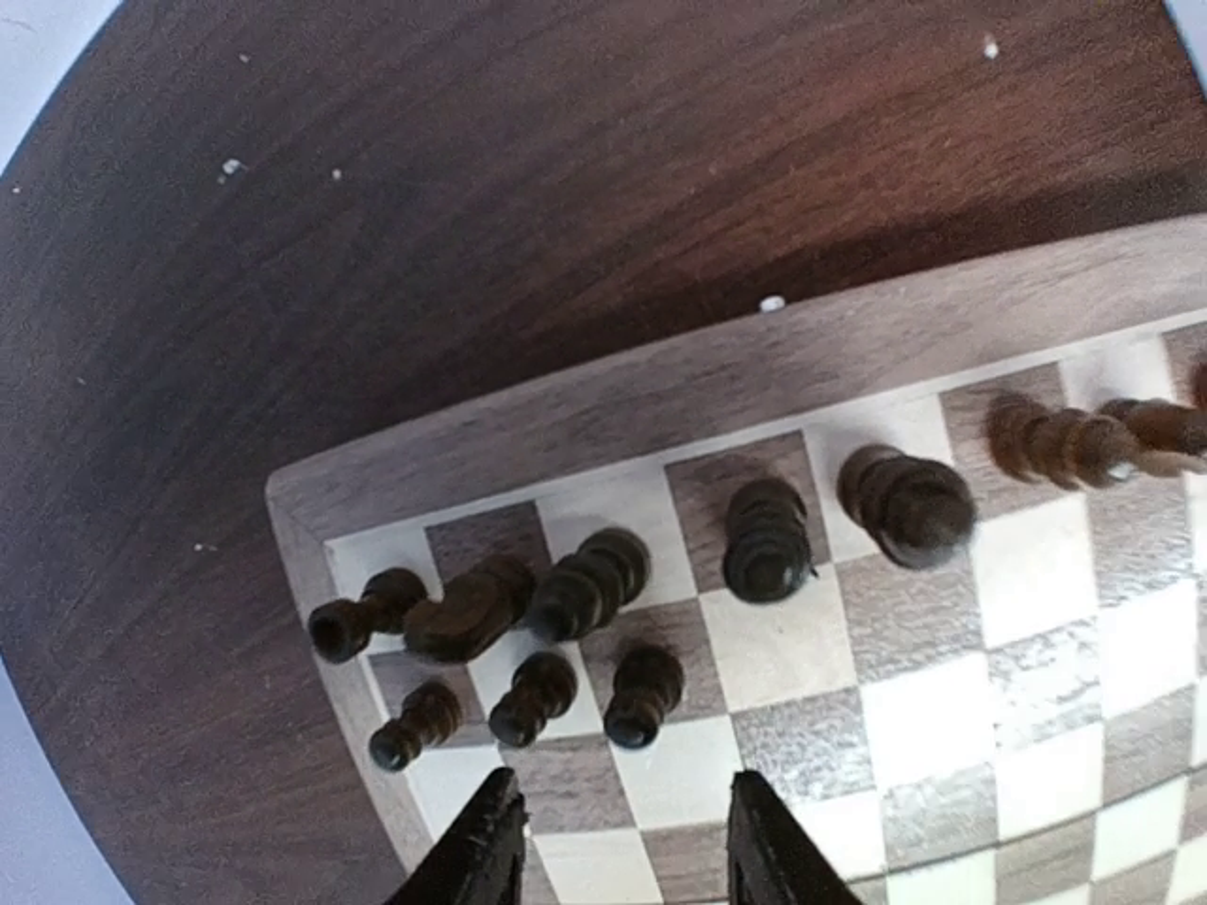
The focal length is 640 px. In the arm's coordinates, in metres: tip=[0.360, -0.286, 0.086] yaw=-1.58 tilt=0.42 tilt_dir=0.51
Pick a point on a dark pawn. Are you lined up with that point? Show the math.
Dark pawn: pixel (542, 692)
Spot straight below the gripper: (655, 734)
Offset right in the image ~ -0.028 m
Offset up in the image ~ 0.001 m
Image right, in the arm's axes = (cos(yaw), sin(yaw)) = (cos(-1.58), sin(-1.58)) = (-0.009, -1.000)
Image up, in the arm's axes = (-sin(yaw), cos(yaw)) = (1.000, -0.009)
Move = offset right * image right + offset up * image up = -0.028 * (-0.009, -1.000) + 0.001 * (1.000, -0.009) = (0.001, 0.028) m
Goal = tip + move = (0.360, -0.286) + (0.001, 0.028) = (0.361, -0.258) m
Length of the move = sqrt(0.001**2 + 0.028**2) = 0.028 m
Lined up (within 0.02 m)? 0.028 >= 0.02, so no
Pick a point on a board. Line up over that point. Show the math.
Board: pixel (974, 724)
Spot straight below the gripper: (655, 734)
Offset right in the image ~ 0.073 m
Offset up in the image ~ -0.008 m
Image right, in the arm's axes = (cos(yaw), sin(yaw)) = (cos(-1.58), sin(-1.58)) = (-0.009, -1.000)
Image up, in the arm's axes = (-sin(yaw), cos(yaw)) = (1.000, -0.009)
Move = offset right * image right + offset up * image up = 0.073 * (-0.009, -1.000) + (-0.008) * (1.000, -0.009) = (-0.009, -0.073) m
Goal = tip + move = (0.360, -0.286) + (-0.009, -0.073) = (0.351, -0.359) m
Length of the move = sqrt((-0.009)**2 + (-0.073)**2) = 0.074 m
Already lined up (within 0.02 m)? 0.074 >= 0.02, so no
